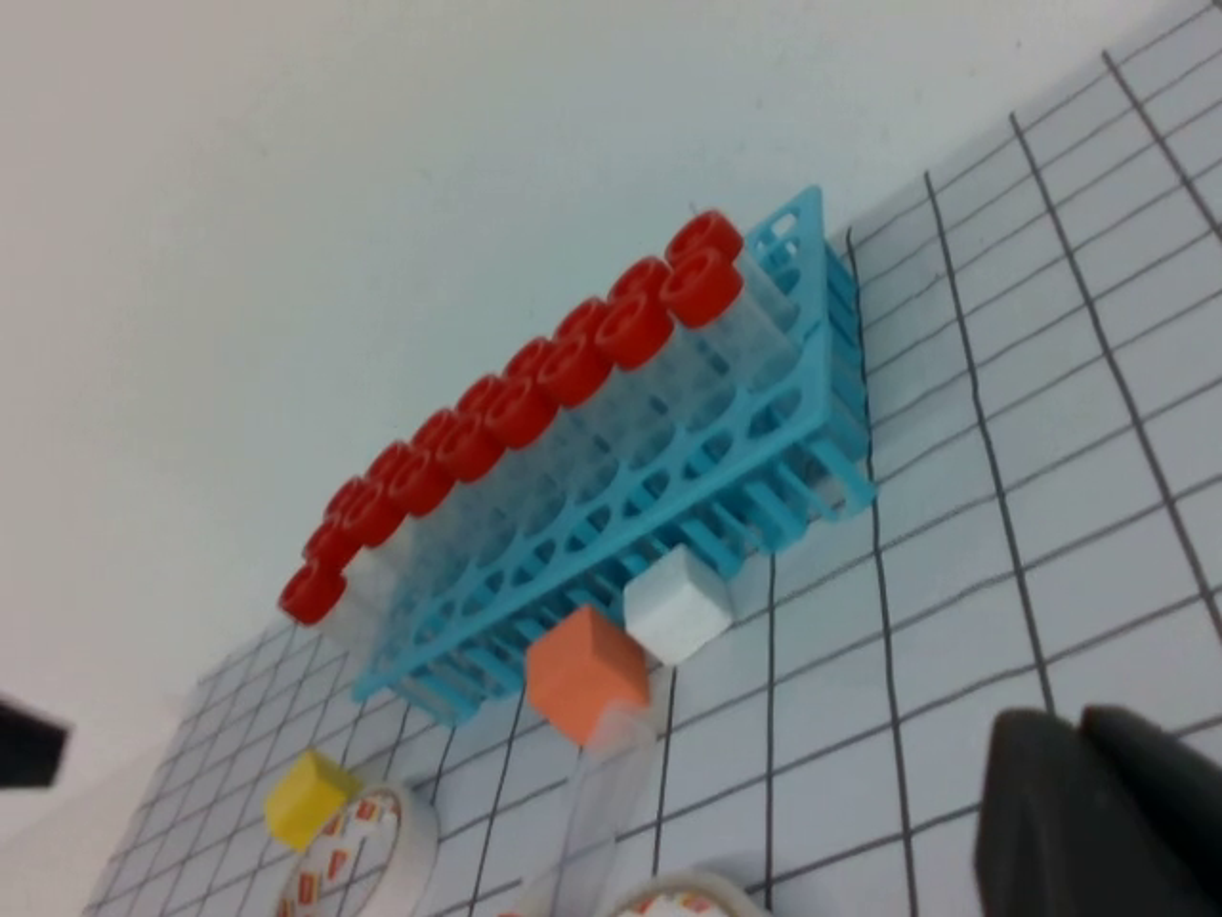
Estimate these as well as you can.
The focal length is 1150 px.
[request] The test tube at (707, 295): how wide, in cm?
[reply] ~2.5 centimeters
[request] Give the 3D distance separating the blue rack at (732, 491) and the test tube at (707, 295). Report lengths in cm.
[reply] ~7.4 centimeters
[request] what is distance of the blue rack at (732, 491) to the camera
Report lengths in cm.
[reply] ~43.0 centimeters
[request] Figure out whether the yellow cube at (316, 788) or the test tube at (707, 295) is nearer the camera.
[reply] The test tube
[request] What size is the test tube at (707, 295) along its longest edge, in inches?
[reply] ~2.2 inches
